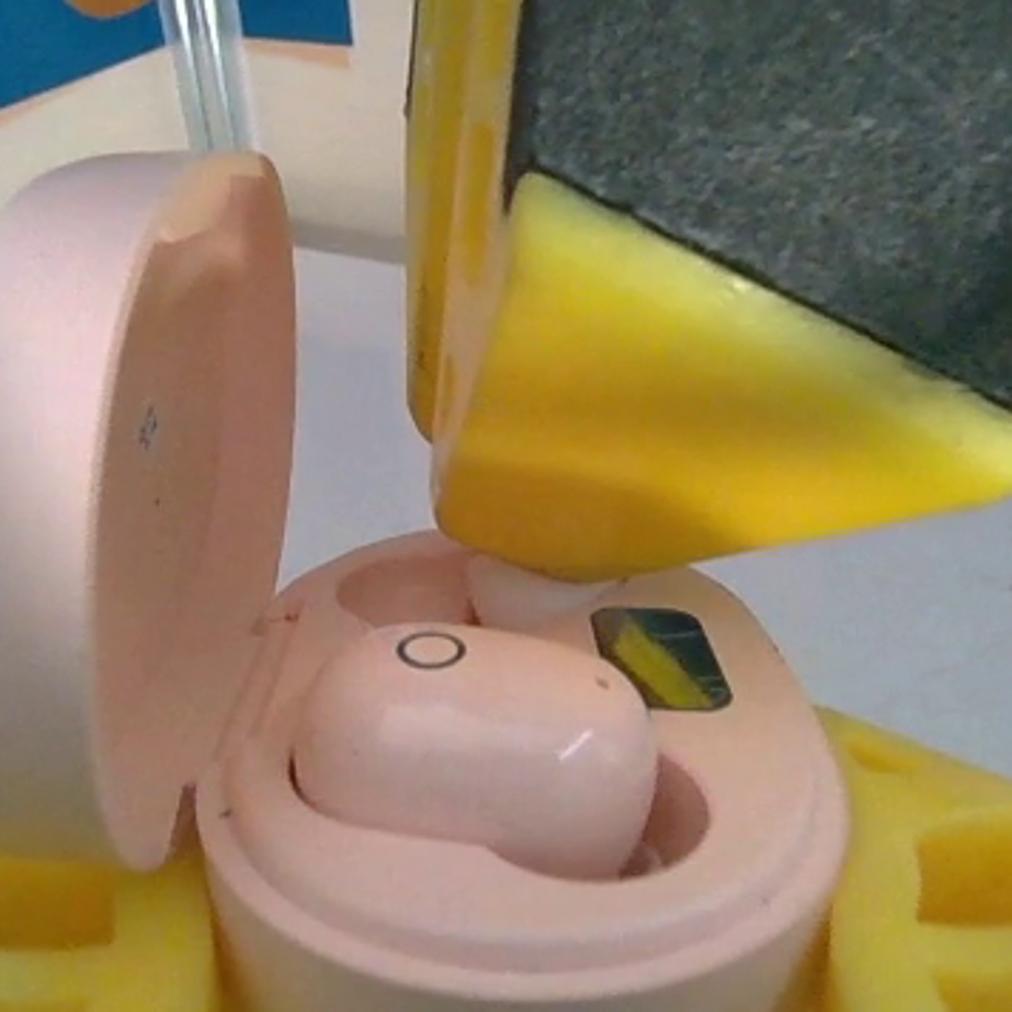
If I exchange the positions of the lid at pixel (103, 461) and the seated earbud at pixel (501, 740), which way does the seated earbud at pixel (501, 740) travel in this photo, left or right?
A: left
B: right
Answer: A
An arrow drawn on the photo from the lid at pixel (103, 461) to the seated earbud at pixel (501, 740) points which way horizontally, right or left?
A: left
B: right
Answer: B
